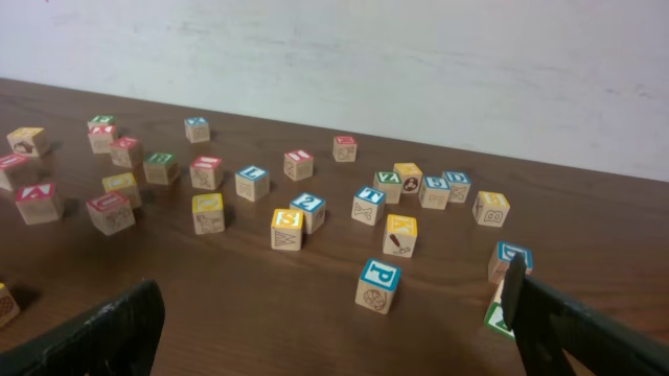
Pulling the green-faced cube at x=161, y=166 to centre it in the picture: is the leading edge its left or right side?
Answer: right
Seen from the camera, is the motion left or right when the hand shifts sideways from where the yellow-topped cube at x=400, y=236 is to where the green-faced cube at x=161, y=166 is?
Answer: left
